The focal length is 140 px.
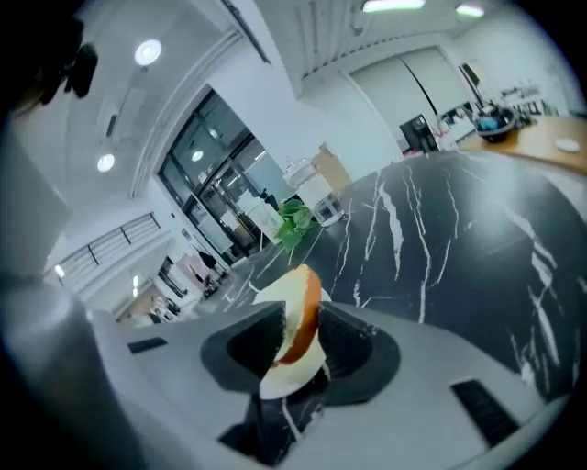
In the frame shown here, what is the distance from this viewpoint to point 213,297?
2928mm

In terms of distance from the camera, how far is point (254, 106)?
91.84 inches

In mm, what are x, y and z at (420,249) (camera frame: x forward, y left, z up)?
(123, -137, -18)

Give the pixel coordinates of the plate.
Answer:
(292, 378)

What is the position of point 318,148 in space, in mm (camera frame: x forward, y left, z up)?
(2596, -445, 1772)

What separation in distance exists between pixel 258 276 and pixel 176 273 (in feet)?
15.326

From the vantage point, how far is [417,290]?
0.311ft

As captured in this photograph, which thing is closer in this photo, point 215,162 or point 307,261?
point 307,261

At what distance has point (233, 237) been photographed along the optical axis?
3.974 metres

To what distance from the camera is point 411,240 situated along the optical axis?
141 millimetres

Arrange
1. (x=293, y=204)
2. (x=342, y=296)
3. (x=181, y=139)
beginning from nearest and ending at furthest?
(x=342, y=296) < (x=293, y=204) < (x=181, y=139)

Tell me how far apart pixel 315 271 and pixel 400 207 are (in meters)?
0.186

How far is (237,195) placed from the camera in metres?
3.549

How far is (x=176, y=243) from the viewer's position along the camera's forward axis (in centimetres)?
396.7

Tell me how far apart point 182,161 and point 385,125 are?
549.1 centimetres

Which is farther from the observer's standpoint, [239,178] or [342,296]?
[239,178]

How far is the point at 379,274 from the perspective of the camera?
0.458ft

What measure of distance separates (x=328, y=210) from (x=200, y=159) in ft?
14.948
